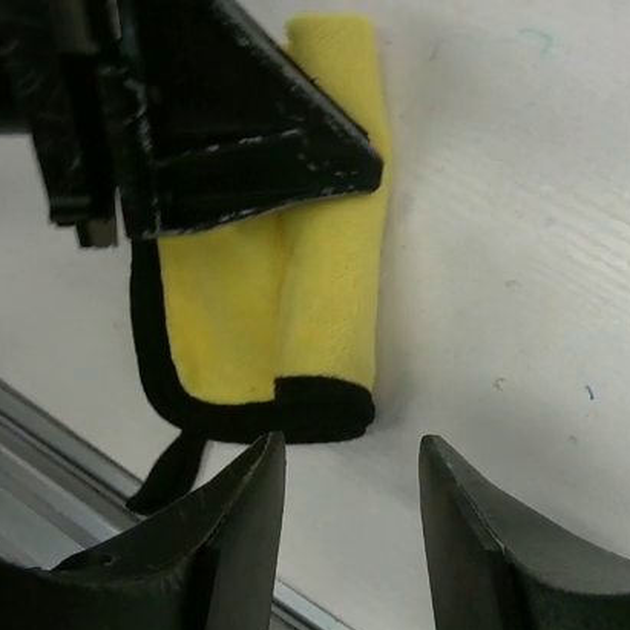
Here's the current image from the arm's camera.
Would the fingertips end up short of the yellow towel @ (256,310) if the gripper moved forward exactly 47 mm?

yep

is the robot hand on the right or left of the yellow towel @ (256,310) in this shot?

right

